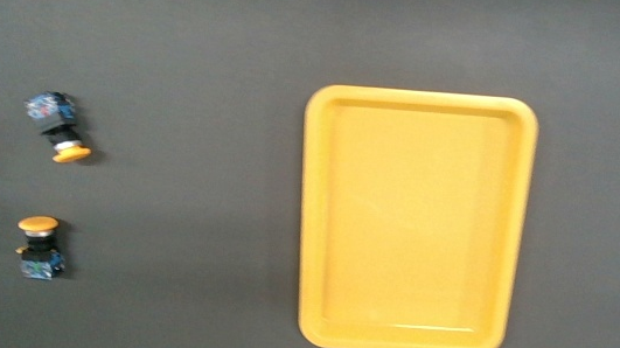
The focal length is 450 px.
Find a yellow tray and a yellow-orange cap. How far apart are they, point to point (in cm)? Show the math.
Yellow tray: pixel (417, 176), depth: about 56.1 cm
Yellow-orange cap: pixel (35, 223), depth: about 56.3 cm
Offset in the image plane: about 48.3 cm
Depth offset = 56.3 - 56.1 = 0.2 cm
Straight-line distance = sqrt(offset in the image plane^2 + depth offset^2) = sqrt(48.3^2 + 0.2^2) = 48.3 cm
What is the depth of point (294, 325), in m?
0.62
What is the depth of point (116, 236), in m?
0.59
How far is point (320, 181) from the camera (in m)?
0.55
